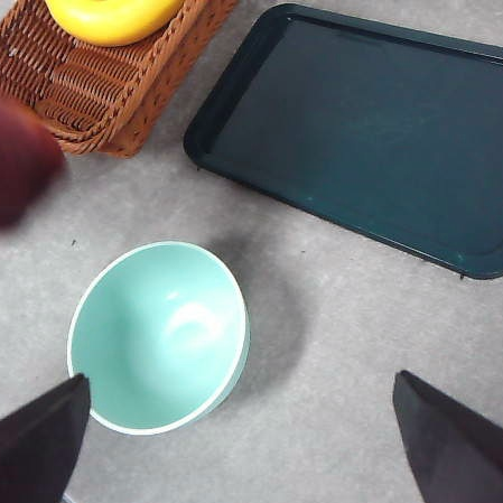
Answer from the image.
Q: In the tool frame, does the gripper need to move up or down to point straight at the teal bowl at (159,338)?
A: down
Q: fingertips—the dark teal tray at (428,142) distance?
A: 11.2 inches
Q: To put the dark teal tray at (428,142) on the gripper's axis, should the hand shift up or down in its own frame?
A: up
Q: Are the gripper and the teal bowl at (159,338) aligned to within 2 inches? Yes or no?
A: no
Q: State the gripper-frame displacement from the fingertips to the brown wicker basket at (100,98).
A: left 5.1 inches, then up 1.9 inches, then forward 15.3 inches
